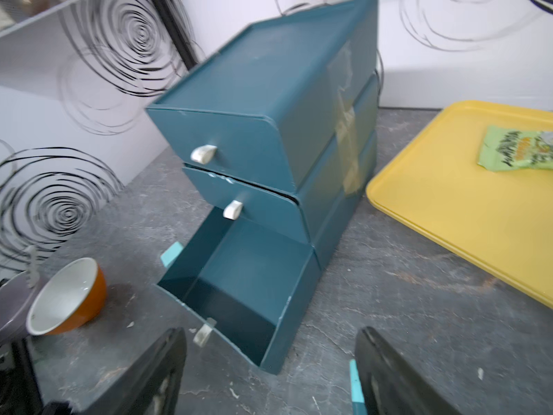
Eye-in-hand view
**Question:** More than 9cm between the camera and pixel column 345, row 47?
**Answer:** Yes

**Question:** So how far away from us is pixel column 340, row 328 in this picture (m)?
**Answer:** Close to 0.272m.

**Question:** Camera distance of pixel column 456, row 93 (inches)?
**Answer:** It's 17.4in away.

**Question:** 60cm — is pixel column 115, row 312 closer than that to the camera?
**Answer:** Yes

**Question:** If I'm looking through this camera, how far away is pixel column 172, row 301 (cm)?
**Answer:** The depth is 36.2cm.

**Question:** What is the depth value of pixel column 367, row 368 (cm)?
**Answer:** Roughly 8.9cm.

